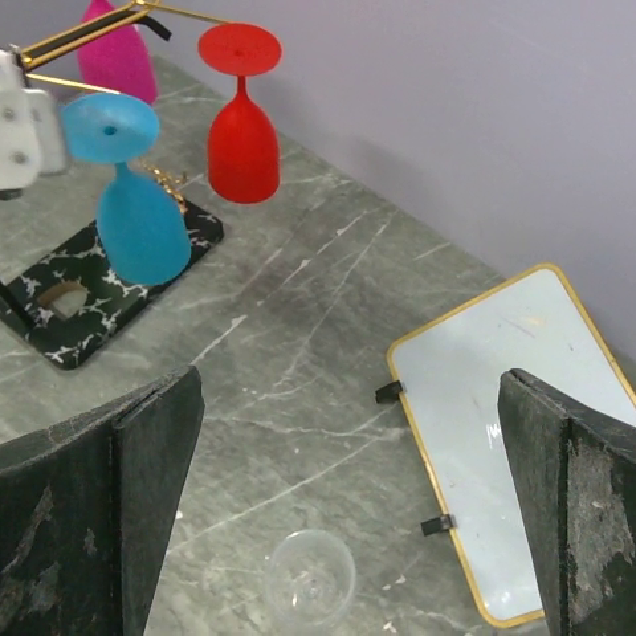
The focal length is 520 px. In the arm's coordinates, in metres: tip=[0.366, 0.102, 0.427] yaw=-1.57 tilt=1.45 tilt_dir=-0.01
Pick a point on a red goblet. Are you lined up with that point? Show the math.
Red goblet: at (244, 155)
Spot straight below the gripper: (329, 562)
Error right in the picture ≈ -0.110 m
Error up in the picture ≈ 0.361 m
Picture right, in the arm's axes = (cos(yaw), sin(yaw)) = (cos(-1.57), sin(-1.57)) = (0.001, -1.000)
Picture up, in the arm's axes = (-sin(yaw), cos(yaw)) = (1.000, 0.001)
Move = error right * picture right + error up * picture up = -0.110 * (0.001, -1.000) + 0.361 * (1.000, 0.001) = (0.361, 0.110) m
Target = tip + move = (0.366, 0.102) + (0.361, 0.110) = (0.727, 0.212) m
Length of the move = sqrt(0.361^2 + 0.110^2) = 0.377 m
Lined up (within 0.02 m)? 0.377 >= 0.02, so no
